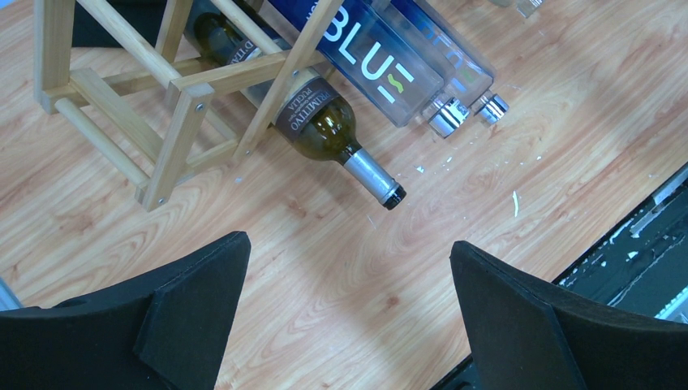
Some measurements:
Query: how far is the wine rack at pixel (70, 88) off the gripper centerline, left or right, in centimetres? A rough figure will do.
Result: 23 cm left
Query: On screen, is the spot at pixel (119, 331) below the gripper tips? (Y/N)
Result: Y
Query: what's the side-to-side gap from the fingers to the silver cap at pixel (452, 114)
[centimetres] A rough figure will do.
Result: 9 cm right
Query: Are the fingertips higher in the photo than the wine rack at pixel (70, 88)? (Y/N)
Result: N
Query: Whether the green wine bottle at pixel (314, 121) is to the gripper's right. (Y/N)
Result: N
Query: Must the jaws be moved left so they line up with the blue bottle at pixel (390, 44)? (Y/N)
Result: N
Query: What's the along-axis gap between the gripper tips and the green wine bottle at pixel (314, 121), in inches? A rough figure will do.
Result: roughly 8 in
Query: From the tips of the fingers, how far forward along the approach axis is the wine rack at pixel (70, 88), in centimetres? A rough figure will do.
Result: roughly 16 cm
